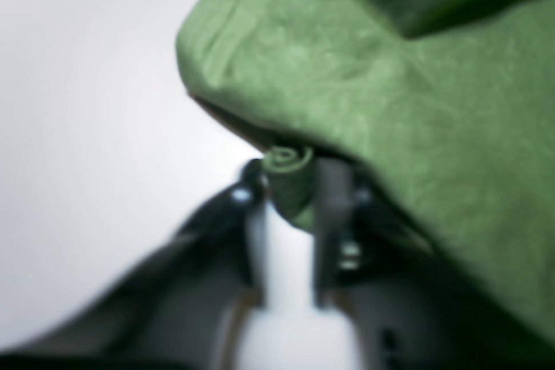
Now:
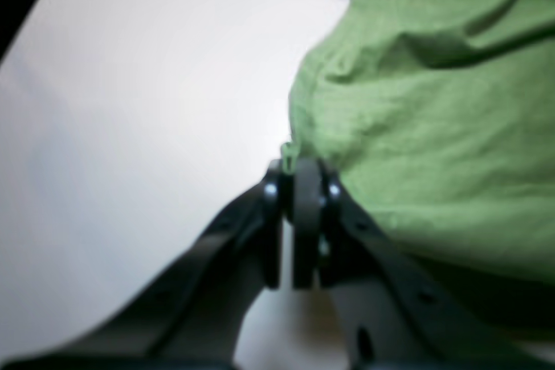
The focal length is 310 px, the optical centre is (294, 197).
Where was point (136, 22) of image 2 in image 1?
out of view
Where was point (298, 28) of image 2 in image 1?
out of view
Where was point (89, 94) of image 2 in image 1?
out of view
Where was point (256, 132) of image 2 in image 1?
[32, 179]
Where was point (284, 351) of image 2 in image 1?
out of view
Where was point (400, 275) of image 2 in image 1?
on the gripper
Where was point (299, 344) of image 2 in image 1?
out of view
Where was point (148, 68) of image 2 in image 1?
out of view
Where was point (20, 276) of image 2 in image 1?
out of view
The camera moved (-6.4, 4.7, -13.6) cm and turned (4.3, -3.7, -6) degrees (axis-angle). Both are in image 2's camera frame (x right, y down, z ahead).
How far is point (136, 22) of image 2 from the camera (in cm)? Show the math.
In image 1: out of view, so can't triangulate
Estimated depth ~ 33.2 cm
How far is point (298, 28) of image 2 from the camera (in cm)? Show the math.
In image 1: out of view, so can't triangulate
Estimated depth ~ 30.2 cm
